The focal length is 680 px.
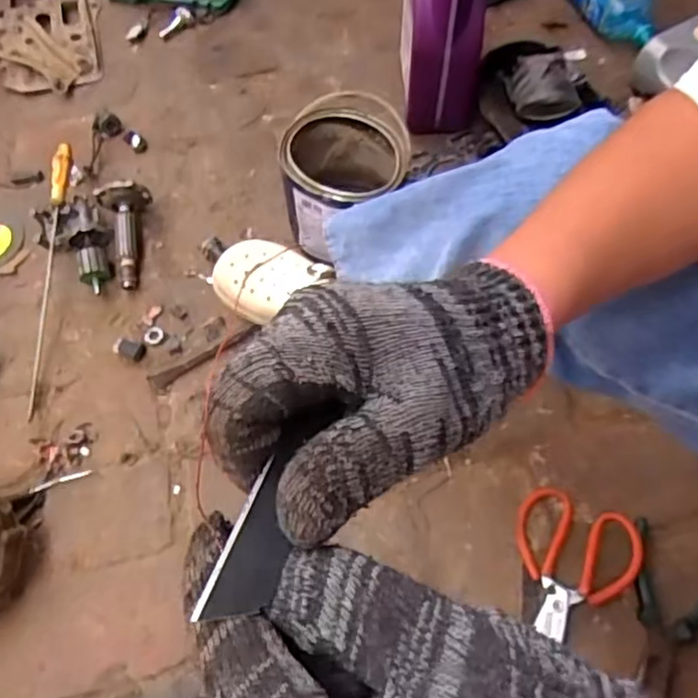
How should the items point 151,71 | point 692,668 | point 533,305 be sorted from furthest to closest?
point 151,71 → point 692,668 → point 533,305

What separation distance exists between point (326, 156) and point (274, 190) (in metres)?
0.09

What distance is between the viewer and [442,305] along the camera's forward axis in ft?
0.78

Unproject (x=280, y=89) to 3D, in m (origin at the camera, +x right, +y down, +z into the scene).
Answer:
(-0.108, -0.409, 1.029)

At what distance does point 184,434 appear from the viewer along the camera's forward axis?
82.3cm

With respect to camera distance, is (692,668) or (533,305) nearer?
(533,305)

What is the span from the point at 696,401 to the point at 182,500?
54.4cm

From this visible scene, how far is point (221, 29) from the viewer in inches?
43.26

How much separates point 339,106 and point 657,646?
0.68m

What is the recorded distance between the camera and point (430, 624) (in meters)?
0.19

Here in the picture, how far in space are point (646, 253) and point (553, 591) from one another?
0.51 m

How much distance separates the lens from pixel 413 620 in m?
0.19

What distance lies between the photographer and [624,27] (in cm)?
107.4

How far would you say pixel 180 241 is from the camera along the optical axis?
36.68 inches

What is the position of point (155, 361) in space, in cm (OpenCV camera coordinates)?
(-24.7, 1.3, 85.9)

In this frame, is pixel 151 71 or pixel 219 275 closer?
pixel 219 275

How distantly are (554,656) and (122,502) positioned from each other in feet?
2.22

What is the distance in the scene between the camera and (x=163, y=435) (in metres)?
0.82

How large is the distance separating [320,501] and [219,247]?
747mm

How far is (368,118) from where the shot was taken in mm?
842

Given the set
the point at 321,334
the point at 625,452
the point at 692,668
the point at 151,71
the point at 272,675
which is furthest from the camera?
the point at 151,71

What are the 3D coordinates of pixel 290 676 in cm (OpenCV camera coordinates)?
(-1.5, 8.1, 17.8)

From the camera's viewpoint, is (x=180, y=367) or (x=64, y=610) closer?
(x=64, y=610)
